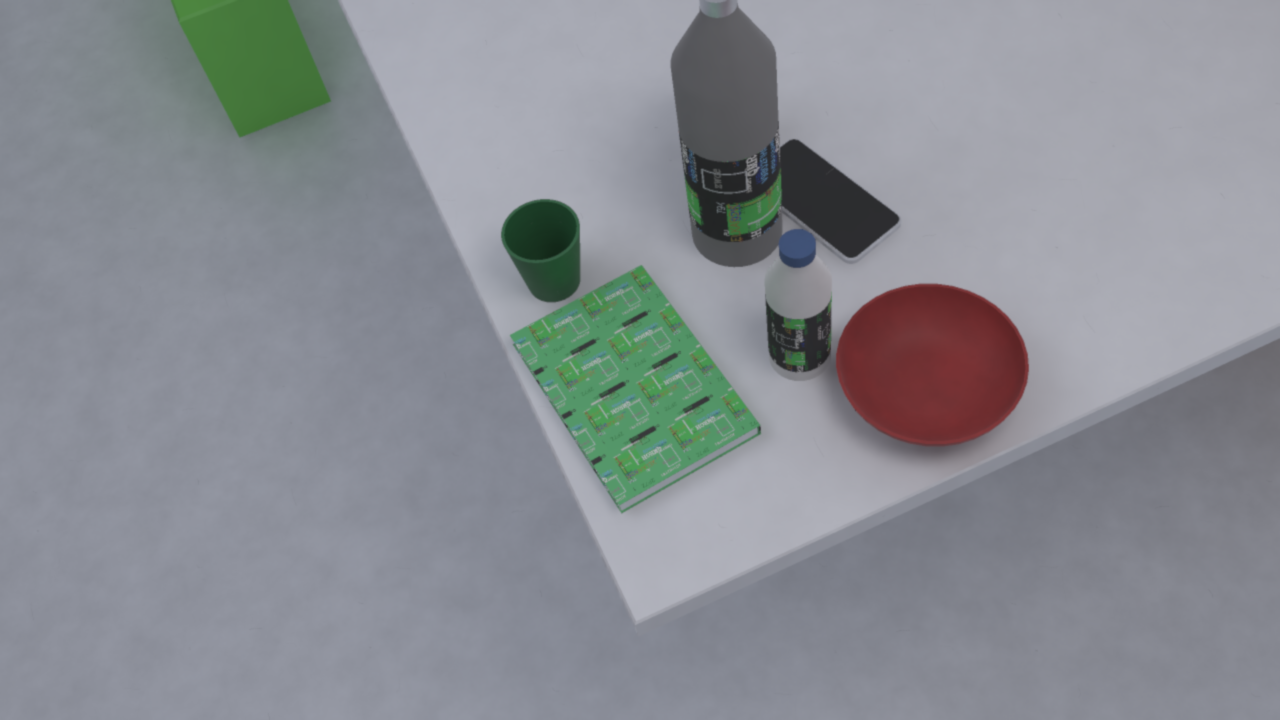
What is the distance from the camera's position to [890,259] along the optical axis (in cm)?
132.1

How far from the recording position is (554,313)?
130.9 cm

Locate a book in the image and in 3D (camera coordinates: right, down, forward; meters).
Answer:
(634,387), at (-0.005, 0.025, 1.256)

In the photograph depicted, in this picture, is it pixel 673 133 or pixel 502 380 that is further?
pixel 502 380

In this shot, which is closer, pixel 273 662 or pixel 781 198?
pixel 781 198

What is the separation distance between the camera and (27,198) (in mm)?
2319

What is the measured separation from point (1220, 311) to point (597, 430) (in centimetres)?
56.6

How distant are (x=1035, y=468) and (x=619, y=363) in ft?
2.68

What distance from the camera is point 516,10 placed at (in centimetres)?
155.2

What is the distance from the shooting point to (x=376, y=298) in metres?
2.13

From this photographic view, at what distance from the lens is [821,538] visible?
3.870ft

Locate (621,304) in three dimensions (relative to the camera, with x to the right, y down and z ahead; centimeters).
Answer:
(-1.7, -5.2, 130.6)

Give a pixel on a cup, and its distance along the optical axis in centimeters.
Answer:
[545,240], 133.9 centimeters

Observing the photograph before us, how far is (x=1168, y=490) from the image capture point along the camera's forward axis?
71.90 inches

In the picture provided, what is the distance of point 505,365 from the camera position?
2.04 metres

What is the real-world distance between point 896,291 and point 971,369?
96 mm

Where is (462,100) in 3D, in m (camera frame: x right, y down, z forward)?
(-0.189, -0.276, 1.489)

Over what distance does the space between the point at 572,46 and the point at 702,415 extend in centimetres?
49.5
